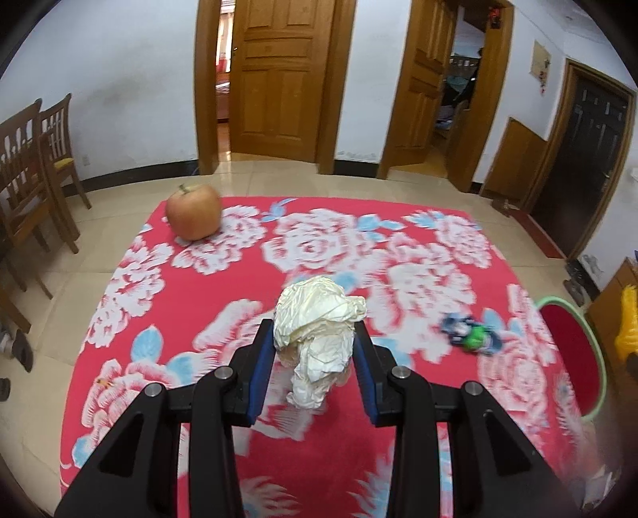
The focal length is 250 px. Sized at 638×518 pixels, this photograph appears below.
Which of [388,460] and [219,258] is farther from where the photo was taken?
[219,258]

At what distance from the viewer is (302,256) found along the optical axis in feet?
0.885

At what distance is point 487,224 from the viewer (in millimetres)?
1548

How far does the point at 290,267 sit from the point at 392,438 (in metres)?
0.188

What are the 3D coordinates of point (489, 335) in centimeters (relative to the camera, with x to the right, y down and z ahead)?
(17.0, 7.0, 19.0)

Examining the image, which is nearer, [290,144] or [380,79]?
[380,79]

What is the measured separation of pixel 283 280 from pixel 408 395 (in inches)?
7.41

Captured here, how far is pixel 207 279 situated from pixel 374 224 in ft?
0.741

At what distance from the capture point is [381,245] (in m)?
0.299

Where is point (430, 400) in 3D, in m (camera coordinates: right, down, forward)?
(0.035, 0.042, 0.061)

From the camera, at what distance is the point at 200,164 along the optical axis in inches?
60.44

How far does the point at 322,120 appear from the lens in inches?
60.91

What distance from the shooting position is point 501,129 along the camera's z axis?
1.466m

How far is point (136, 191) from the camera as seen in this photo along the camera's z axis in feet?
4.561

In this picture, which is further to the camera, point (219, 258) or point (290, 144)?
point (290, 144)

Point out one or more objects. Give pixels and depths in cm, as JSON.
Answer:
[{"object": "crumpled white paper ball", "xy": [315, 339], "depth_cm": 9.8}, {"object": "red floral cloth", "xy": [191, 287], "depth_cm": 22.1}, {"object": "small blue-green wrapper", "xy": [471, 334], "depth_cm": 18.8}, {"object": "apple", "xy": [193, 212], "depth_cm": 23.7}]

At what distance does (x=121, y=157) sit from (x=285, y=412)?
2109 mm

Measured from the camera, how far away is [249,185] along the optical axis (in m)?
1.523
